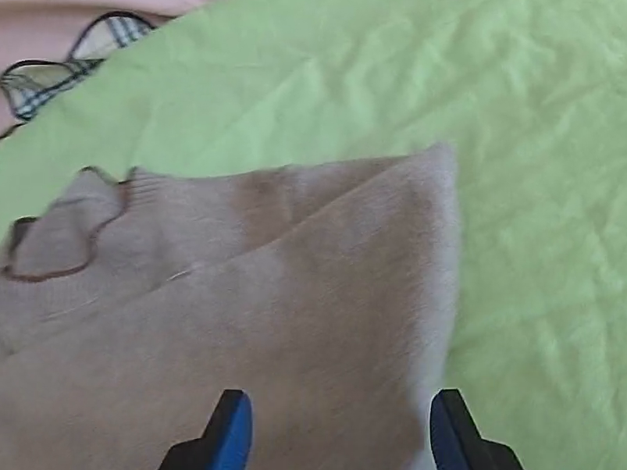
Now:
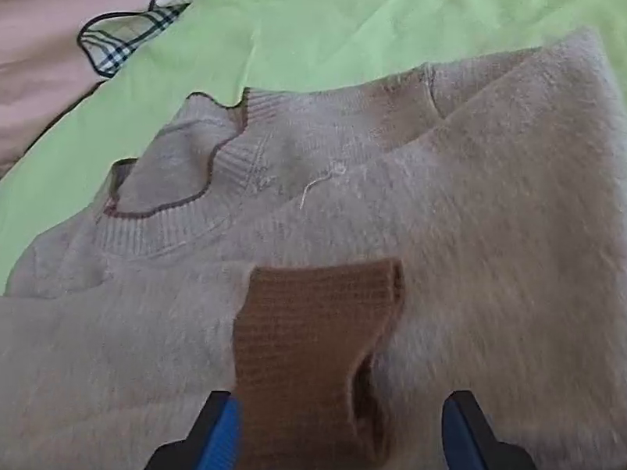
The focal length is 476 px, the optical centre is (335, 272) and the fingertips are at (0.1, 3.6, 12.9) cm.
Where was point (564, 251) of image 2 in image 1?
[369, 375]
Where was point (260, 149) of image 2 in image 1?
[135, 235]
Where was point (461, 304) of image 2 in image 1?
[280, 410]
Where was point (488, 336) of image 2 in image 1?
[295, 443]
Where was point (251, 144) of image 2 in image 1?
[128, 229]
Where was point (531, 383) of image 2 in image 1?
out of view
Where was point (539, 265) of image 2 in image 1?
[348, 384]
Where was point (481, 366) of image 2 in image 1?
out of view
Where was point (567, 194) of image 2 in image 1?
[381, 321]
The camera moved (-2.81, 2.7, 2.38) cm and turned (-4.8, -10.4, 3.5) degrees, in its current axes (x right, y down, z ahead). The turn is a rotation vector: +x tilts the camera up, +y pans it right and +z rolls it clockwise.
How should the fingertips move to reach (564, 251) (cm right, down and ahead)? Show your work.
Same point in image 1: (369, 375)
Lens distortion: too large to triangulate
Depth by eye ≈ 12.8 cm
Right of the camera ≈ 6.7 cm
Down from the camera ≈ -0.6 cm
From the fingertips = (right, down, depth) - fingertips = (6.7, -0.6, 12.8) - (0.1, 3.6, 12.9) = (6.6, -4.2, -0.1) cm
Would closing now pinch that exact spot? no
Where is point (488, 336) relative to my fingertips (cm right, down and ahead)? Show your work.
Same point in image 1: (295, 443)
Lens distortion: too large to triangulate
Depth by eye ≈ 13.3 cm
Right of the camera ≈ 4.4 cm
Down from the camera ≈ 1.9 cm
From the fingertips = (right, down, depth) - fingertips = (4.4, 1.9, 13.3) - (0.1, 3.6, 12.9) = (4.3, -1.7, 0.4) cm
Would closing now pinch that exact spot? maybe
